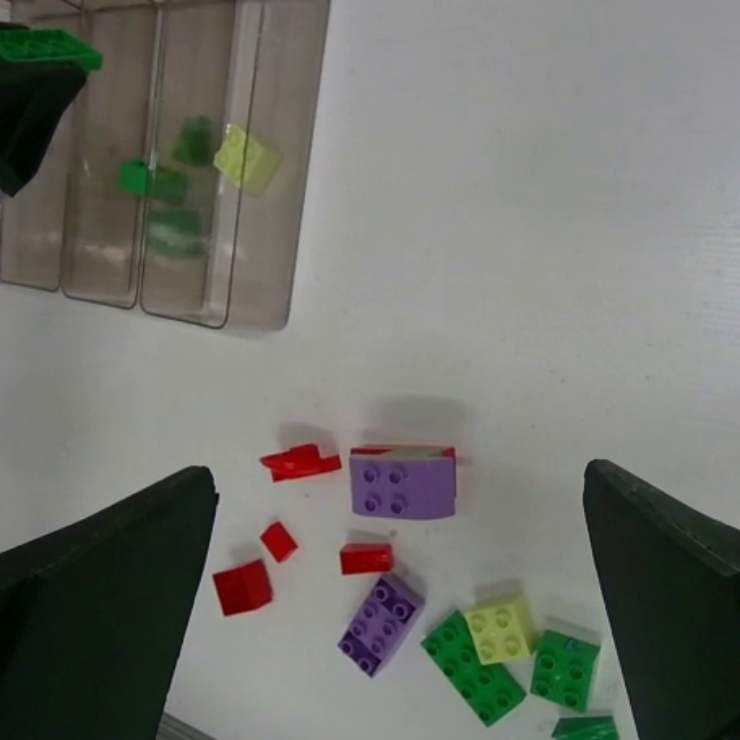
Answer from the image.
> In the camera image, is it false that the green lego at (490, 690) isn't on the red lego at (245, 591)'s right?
yes
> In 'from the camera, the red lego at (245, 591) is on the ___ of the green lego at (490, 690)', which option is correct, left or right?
left
